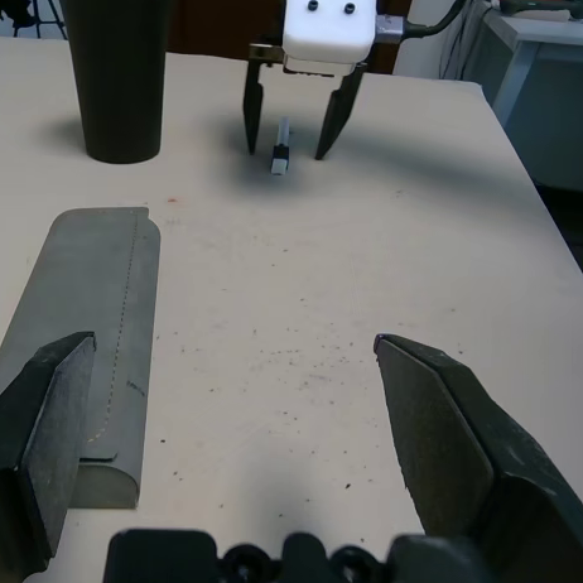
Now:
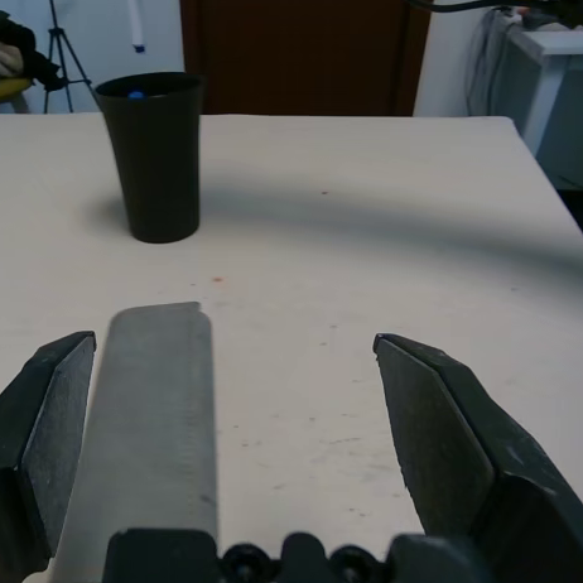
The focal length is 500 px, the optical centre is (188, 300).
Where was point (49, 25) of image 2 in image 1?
out of view
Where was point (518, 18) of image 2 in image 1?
[496, 2]
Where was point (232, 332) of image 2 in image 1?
[182, 248]
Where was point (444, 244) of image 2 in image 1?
[405, 186]
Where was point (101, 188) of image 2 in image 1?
[61, 112]
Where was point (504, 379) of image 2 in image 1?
[450, 307]
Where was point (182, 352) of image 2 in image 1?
[125, 253]
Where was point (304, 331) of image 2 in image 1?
[256, 252]
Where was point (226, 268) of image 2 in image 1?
[183, 191]
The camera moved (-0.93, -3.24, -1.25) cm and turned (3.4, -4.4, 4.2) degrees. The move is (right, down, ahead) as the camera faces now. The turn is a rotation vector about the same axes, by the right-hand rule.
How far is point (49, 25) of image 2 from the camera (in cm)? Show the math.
In image 1: out of view, so can't triangulate
Depth by eye ≈ 207.4 cm
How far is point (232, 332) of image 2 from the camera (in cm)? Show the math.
In image 1: (182, 248)
Lens distortion: small
With the camera's turn undone = (182, 248) rotated by (-3.4, 4.4, -4.2) degrees = (218, 277)
Shift in y = 277 − 332 = -55 px
Pixels from centre = 277 − 300 = -23 px
Depth = (focal length × move down − pixels from centre × move ahead) / shift = (500 × (-3.24) − (-23) × (-1.25)) / (-55) = (-1620 − 28.75) / (-55) = -1648.75 / (-55) = 30.0 cm
